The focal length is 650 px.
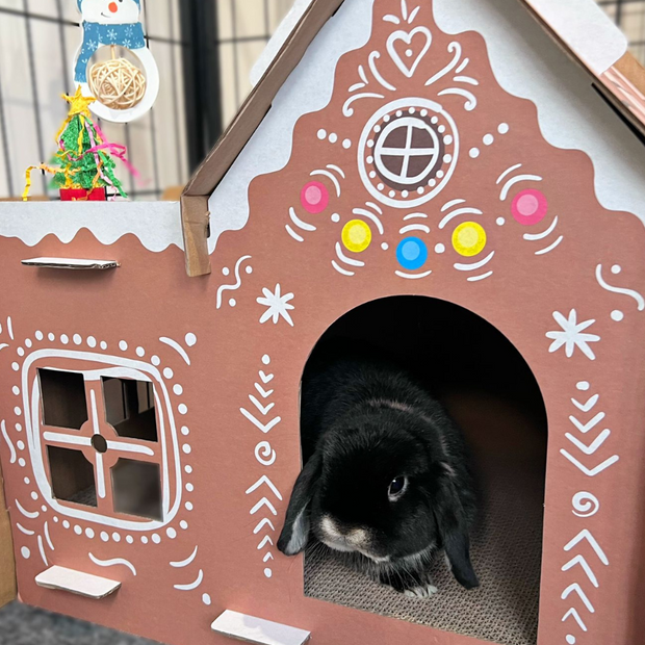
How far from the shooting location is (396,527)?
2.24ft

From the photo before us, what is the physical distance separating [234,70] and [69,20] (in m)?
0.39

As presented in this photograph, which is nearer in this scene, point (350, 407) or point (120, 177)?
point (350, 407)

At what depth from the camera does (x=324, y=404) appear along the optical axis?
0.85m

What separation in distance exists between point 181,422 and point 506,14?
498mm

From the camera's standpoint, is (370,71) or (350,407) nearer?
(370,71)

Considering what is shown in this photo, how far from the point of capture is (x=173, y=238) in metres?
0.65

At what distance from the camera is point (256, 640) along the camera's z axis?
675 mm

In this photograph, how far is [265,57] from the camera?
614 millimetres

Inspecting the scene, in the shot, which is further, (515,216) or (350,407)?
(350,407)

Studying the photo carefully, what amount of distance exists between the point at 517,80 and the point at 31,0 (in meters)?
1.25

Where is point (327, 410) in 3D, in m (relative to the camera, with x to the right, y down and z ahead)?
(0.01, 0.11, 0.84)

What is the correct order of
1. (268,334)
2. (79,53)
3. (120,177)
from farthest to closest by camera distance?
1. (120,177)
2. (79,53)
3. (268,334)

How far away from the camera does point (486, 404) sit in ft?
3.62

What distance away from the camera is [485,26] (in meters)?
0.51

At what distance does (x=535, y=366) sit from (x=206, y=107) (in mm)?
1272

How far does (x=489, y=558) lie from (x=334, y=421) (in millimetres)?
238

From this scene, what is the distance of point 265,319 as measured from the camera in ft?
2.08

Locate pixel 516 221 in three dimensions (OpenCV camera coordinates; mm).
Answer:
(159, -83, 529)

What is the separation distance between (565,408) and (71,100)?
0.64 meters

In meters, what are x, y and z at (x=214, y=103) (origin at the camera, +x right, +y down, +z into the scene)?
(-0.27, -0.54, 1.58)

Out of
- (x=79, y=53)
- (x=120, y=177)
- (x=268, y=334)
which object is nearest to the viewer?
(x=268, y=334)

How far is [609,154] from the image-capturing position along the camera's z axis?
1.62 ft
